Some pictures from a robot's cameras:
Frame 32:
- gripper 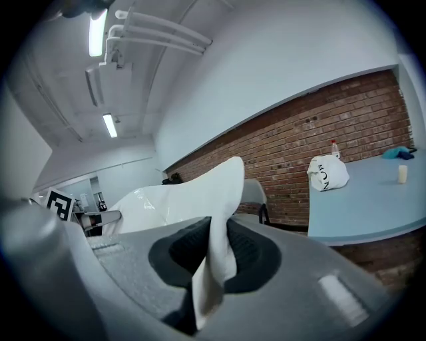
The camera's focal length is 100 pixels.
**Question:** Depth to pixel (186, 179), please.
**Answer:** 2.63 m.

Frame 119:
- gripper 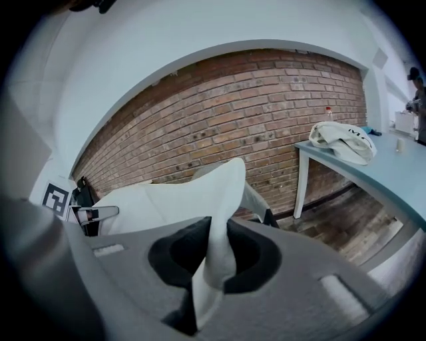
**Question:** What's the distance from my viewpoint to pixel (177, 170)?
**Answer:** Estimated at 0.77 m.

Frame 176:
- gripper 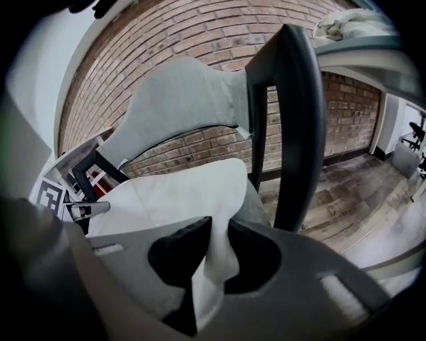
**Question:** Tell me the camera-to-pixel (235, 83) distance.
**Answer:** Its depth is about 0.14 m.

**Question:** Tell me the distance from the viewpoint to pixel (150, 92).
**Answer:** Depth: 0.27 m.

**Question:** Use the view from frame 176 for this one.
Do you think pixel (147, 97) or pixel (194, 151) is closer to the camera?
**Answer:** Pixel (147, 97) is nearer.

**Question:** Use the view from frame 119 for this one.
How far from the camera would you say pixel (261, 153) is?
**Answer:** Roughly 0.66 m from the viewpoint.

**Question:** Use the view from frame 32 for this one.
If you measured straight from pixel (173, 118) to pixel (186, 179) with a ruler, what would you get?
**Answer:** About 1.56 m.

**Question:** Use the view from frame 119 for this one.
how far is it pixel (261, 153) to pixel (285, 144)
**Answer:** Roughly 0.19 m in a straight line.

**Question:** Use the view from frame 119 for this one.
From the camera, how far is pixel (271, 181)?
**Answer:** Approximately 0.73 m.

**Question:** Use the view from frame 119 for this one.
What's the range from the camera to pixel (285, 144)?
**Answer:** Maybe 0.62 m.

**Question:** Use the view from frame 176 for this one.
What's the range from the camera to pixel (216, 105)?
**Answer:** I'd estimate 0.23 m.

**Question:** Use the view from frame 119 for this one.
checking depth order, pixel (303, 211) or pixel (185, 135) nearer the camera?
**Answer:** Pixel (185, 135), it seems.

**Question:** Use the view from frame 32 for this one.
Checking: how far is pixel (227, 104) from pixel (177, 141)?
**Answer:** It comes to 1.53 m.

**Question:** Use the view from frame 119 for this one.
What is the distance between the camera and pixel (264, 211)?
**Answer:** The depth is 0.40 m.

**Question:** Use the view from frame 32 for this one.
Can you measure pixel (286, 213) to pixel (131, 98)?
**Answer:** 3.67 m or so.

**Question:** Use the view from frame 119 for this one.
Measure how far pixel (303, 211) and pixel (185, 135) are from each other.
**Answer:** They're about 1.33 m apart.

